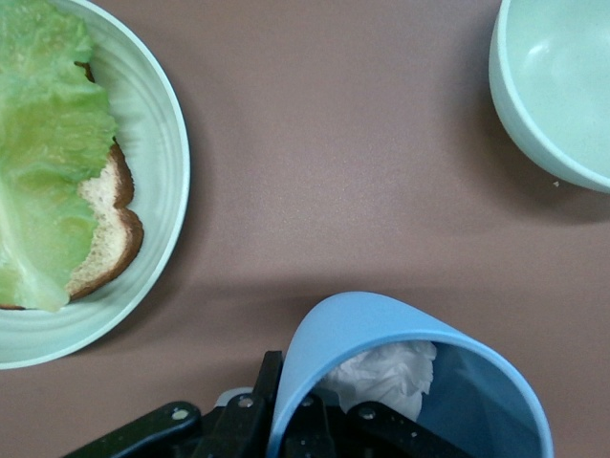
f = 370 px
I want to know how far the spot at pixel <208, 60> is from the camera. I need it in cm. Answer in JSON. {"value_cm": 21.5}
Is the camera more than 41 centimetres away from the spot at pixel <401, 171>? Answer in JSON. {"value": false}
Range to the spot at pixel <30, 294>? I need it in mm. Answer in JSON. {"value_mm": 152}
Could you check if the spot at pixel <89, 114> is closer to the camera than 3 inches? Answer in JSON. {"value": false}
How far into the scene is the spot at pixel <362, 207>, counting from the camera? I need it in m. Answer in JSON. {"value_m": 0.207}
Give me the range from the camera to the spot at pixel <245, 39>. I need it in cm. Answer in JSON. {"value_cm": 21.5}
